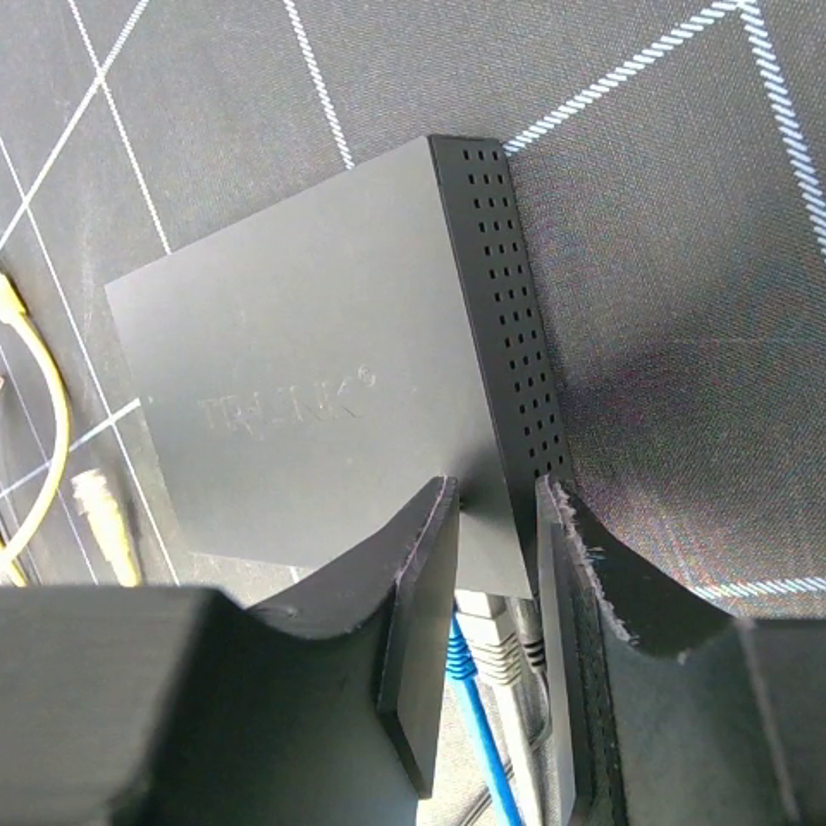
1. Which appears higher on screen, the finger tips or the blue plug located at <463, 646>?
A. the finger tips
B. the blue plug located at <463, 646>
A.
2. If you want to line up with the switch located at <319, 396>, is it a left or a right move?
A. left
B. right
A.
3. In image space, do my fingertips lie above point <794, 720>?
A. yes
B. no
A.
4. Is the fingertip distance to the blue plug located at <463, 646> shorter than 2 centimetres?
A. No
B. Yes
A.
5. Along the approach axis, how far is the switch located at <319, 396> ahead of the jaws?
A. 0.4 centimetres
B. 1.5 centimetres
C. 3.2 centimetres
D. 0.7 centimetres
C.
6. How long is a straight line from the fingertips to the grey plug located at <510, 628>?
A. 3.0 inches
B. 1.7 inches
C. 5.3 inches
B.
